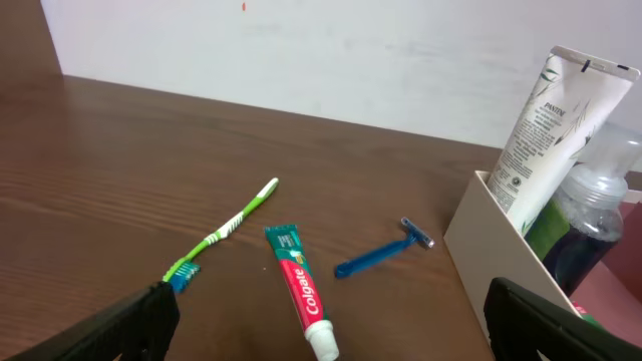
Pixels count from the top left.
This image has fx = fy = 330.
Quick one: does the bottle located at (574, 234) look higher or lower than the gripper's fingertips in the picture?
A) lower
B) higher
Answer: B)
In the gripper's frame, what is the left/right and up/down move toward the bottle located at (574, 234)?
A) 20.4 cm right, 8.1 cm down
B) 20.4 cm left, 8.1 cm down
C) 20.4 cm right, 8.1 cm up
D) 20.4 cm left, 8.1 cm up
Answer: A)
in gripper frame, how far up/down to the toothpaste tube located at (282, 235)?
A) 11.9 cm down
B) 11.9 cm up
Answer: A)
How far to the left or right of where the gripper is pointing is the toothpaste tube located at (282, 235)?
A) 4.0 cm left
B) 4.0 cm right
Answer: A)
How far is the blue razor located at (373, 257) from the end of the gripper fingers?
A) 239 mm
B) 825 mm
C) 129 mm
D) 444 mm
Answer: A)
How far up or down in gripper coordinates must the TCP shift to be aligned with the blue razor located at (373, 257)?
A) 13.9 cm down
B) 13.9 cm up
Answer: A)
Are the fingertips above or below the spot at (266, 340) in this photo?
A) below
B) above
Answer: B)
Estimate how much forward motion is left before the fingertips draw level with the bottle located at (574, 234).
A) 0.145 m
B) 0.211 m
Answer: A)
